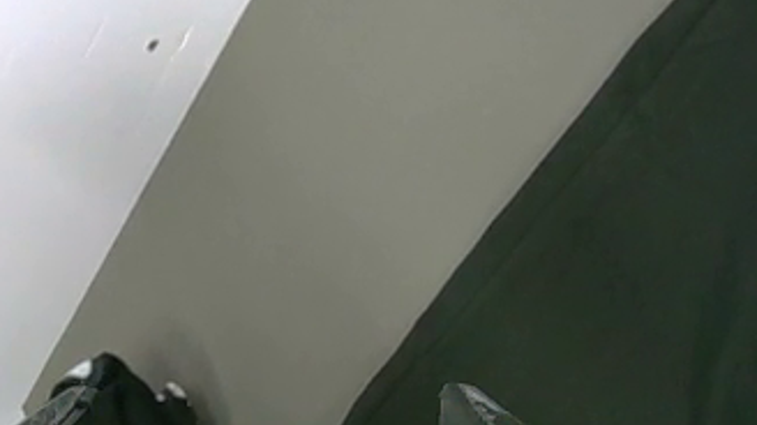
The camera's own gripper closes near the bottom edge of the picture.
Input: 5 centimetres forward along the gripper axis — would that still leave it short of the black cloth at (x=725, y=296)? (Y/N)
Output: Y
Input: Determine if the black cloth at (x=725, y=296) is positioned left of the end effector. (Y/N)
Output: N
